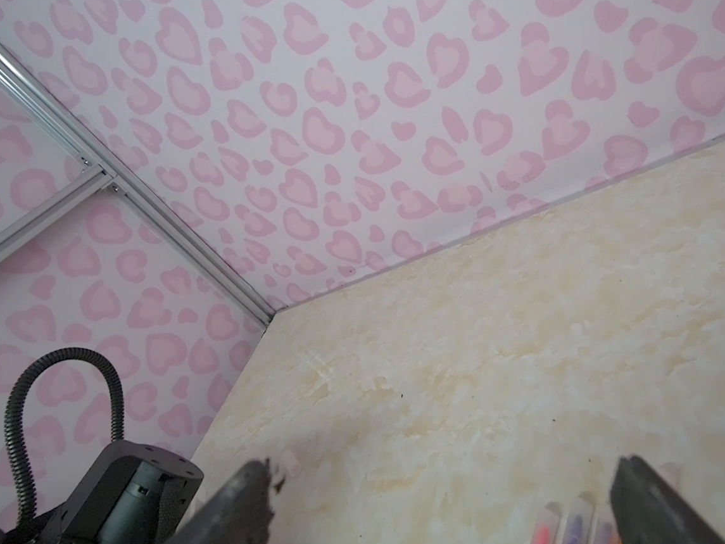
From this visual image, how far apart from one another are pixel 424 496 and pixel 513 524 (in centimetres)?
9.7

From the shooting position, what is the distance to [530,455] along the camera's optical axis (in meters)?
0.362

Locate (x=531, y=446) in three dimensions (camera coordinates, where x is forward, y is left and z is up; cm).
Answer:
(36.7, -15.2, -14.5)

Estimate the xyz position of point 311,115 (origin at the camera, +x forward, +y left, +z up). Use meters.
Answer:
(0.665, 0.074, 0.227)

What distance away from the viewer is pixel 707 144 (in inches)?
17.79

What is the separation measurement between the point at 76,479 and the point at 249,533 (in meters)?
0.799

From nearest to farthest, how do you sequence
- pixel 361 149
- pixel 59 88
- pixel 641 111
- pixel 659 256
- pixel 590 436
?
1. pixel 590 436
2. pixel 659 256
3. pixel 641 111
4. pixel 361 149
5. pixel 59 88

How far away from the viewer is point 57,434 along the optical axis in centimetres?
74.5

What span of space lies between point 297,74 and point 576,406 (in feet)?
1.794

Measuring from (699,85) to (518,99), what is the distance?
0.710ft

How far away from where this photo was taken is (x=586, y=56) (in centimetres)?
46.5

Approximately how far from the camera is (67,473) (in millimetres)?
742

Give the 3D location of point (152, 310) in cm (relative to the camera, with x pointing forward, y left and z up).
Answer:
(87.6, 37.4, -6.2)

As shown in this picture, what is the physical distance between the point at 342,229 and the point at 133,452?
50.6 cm

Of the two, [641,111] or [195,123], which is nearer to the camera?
[641,111]

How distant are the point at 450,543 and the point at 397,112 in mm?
495

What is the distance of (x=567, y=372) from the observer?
387 millimetres

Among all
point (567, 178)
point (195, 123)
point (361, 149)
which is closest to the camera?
point (567, 178)

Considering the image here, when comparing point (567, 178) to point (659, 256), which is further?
point (567, 178)

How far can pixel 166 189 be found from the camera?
880 mm

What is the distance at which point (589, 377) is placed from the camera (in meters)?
0.368

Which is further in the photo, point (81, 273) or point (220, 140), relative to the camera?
point (81, 273)

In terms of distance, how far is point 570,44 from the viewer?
0.465 metres
